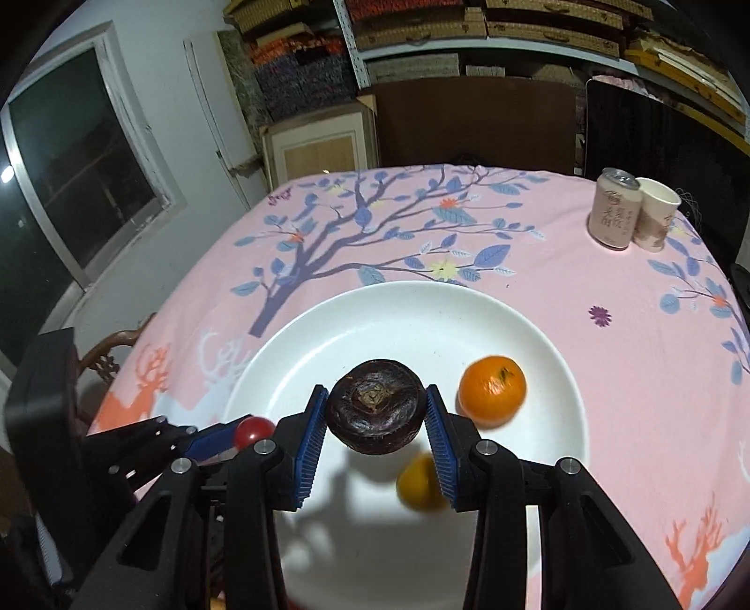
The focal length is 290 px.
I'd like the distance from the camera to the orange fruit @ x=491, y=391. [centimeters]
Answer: The camera is 16.2 cm from the orange fruit @ x=491, y=391.
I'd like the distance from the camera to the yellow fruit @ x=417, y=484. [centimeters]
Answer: The camera is 13.9 cm from the yellow fruit @ x=417, y=484.
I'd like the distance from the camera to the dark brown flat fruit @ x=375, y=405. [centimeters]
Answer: The camera is 10.9 cm from the dark brown flat fruit @ x=375, y=405.
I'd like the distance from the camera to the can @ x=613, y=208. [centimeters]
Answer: The camera is 23.3 cm from the can @ x=613, y=208.
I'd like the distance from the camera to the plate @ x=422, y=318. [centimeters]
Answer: The camera is 24.1 cm from the plate @ x=422, y=318.
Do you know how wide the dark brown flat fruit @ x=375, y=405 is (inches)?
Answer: Something like 1.5 in.
